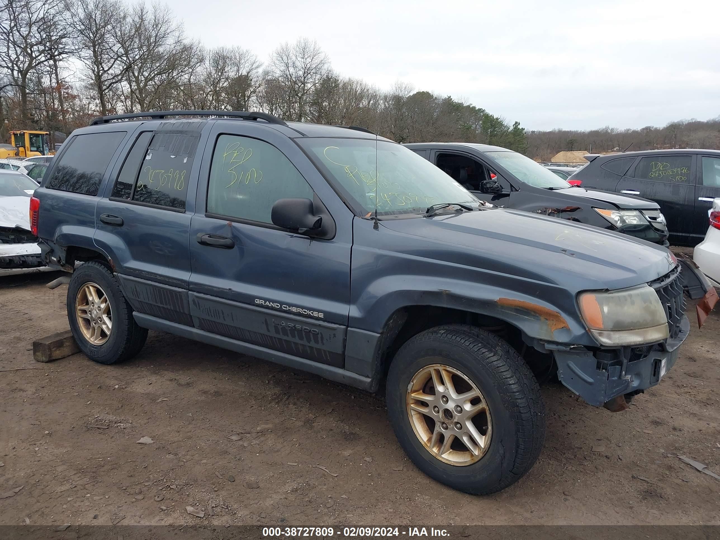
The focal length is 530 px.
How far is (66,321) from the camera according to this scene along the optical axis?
571cm

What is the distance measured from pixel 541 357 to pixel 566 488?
71cm

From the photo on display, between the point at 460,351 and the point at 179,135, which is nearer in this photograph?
the point at 460,351

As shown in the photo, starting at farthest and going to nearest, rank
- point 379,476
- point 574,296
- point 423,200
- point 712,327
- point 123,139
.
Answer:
point 712,327
point 123,139
point 423,200
point 379,476
point 574,296

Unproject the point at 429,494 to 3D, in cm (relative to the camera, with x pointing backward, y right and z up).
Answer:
(-278, 36, -117)

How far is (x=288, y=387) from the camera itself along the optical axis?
13.3ft

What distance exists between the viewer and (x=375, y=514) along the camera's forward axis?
2625mm

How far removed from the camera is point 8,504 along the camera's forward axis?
2.66m

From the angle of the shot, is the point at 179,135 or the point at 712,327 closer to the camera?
the point at 179,135

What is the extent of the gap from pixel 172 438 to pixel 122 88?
3679 cm

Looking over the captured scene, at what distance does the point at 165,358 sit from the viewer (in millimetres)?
4645

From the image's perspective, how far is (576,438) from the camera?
11.1 ft

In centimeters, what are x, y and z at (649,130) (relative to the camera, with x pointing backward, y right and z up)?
(-3678, 2000, 963)

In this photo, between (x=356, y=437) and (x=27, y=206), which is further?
(x=27, y=206)

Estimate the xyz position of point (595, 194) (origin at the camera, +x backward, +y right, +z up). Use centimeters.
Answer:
(-682, 302, 97)

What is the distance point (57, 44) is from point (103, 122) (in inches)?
1436

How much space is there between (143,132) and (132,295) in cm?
126

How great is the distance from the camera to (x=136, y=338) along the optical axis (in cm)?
428

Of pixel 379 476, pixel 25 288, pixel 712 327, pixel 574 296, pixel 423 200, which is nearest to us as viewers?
pixel 574 296

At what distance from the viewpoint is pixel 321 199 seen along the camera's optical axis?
3.15 m

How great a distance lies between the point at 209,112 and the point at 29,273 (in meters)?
4.79

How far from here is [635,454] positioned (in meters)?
3.22

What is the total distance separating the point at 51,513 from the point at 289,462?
1.20m
